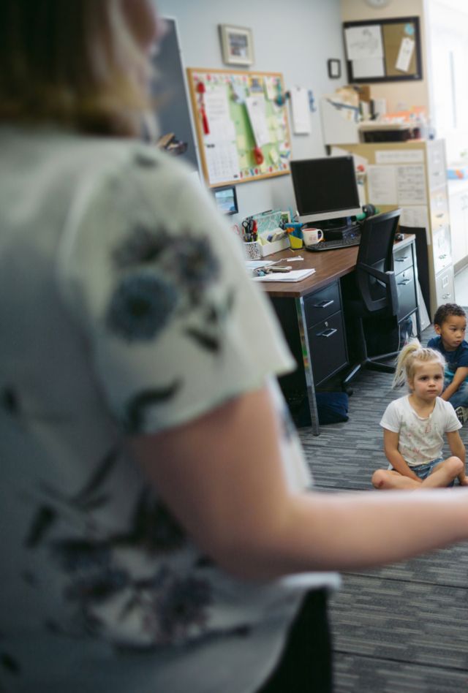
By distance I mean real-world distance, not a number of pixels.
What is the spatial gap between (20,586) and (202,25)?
3.75 m

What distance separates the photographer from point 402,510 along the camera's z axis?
1.54 feet

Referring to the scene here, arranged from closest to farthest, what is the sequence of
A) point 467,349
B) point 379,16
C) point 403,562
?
point 403,562 → point 467,349 → point 379,16

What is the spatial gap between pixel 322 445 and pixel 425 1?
3767 millimetres

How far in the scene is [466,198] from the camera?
239 inches

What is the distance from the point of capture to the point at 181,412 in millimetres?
355

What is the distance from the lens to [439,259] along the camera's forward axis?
4832 millimetres

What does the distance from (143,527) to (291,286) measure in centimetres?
278

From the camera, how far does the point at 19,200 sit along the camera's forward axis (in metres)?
0.36

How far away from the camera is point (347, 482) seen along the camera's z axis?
271 centimetres

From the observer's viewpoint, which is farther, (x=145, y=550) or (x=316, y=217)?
(x=316, y=217)

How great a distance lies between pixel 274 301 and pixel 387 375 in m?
1.00

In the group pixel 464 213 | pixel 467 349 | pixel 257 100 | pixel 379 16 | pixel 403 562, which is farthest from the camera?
pixel 464 213

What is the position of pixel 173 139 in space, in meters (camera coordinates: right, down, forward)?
(-0.32, -1.08, 3.46)

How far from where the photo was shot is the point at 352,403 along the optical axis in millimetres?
3602

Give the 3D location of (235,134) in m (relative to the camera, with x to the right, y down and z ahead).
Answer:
(0.01, -1.27, 3.96)

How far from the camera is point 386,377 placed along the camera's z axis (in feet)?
12.9

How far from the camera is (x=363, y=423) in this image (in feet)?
10.9

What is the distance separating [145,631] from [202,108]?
3.57 meters

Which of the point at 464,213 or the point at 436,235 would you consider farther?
the point at 464,213

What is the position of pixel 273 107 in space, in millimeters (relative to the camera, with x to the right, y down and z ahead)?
(254, -1554, 4305)

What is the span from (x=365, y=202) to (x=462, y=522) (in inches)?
181

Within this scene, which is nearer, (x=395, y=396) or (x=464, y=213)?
(x=395, y=396)
